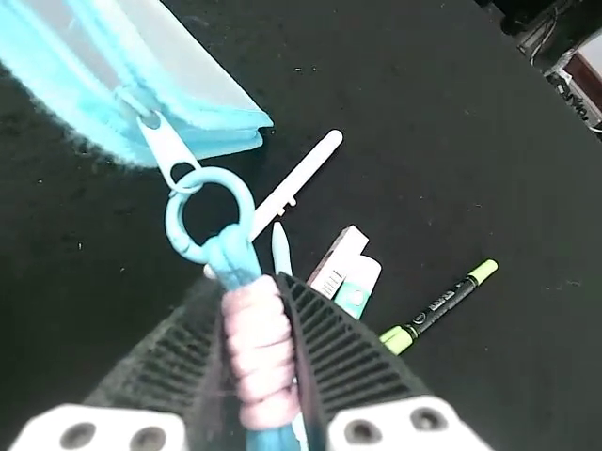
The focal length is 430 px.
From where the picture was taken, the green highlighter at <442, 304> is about 28.7 centimetres away.
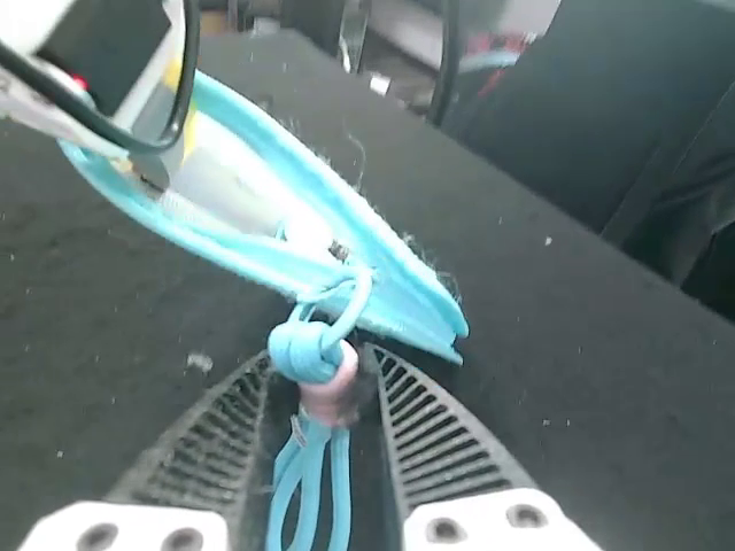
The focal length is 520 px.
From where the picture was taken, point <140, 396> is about 26.2 centimetres away.
